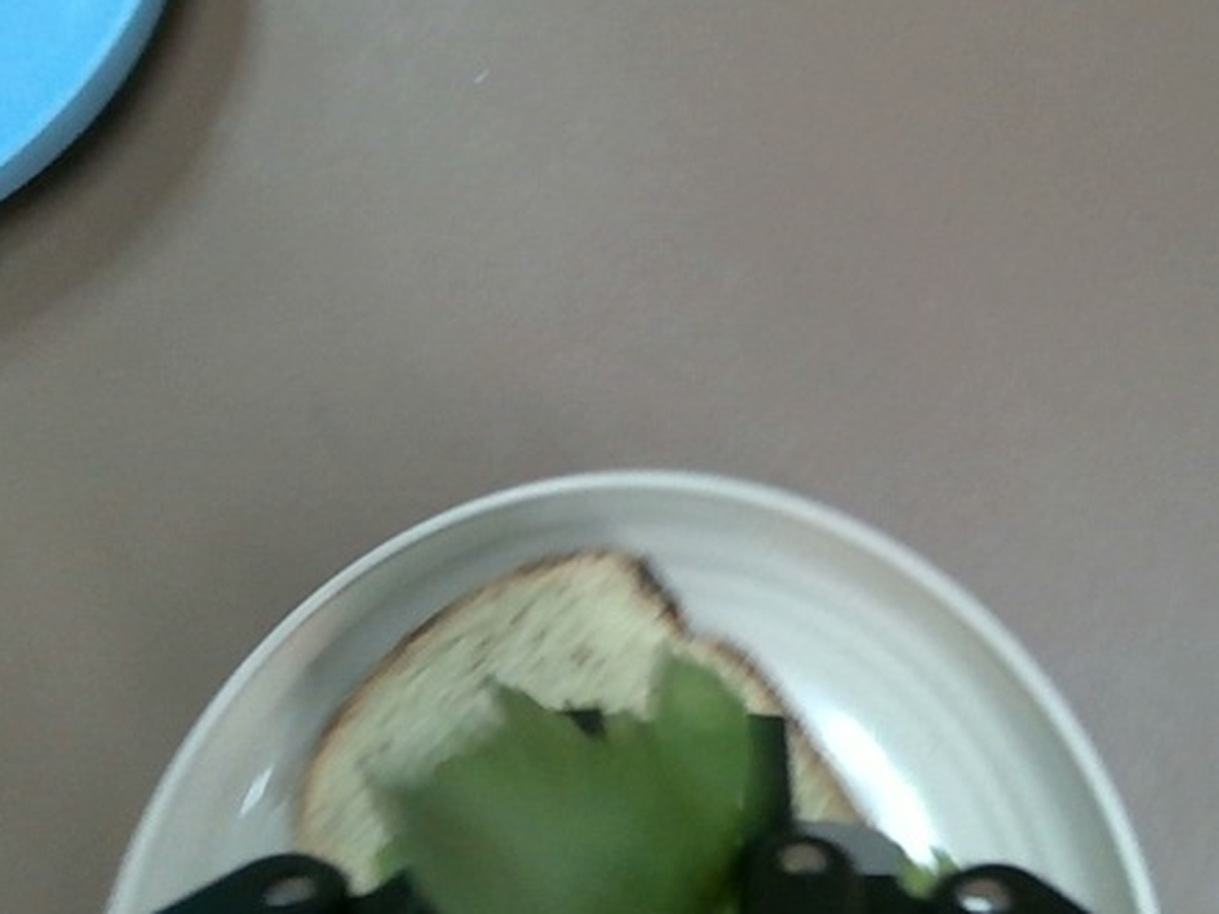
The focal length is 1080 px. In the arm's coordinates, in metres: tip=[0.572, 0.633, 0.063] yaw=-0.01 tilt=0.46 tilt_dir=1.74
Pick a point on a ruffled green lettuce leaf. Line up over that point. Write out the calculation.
Ruffled green lettuce leaf: at (597, 823)
Going straight down, the gripper lands at: (675, 782)
Error right in the image ≈ 0.000 m
Error up in the image ≈ -0.004 m
Image right, in the arm's axes = (cos(yaw), sin(yaw)) = (cos(-0.01), sin(-0.01)) = (1.000, -0.010)
Image up, in the arm's axes = (-sin(yaw), cos(yaw)) = (0.010, 1.000)
Move = error right · image right + error up · image up = 0.000 · (1.000, -0.010) + (-0.004) · (0.010, 1.000) = (0.000, -0.004) m
Goal = tip + move = (0.572, 0.633) + (0.000, -0.004) = (0.572, 0.629) m
Distance to move = √(0.000² + (-0.004)²) = 0.004 m
Lined up before moving (within 0.02 m)? 0.004 < 0.02, so yes
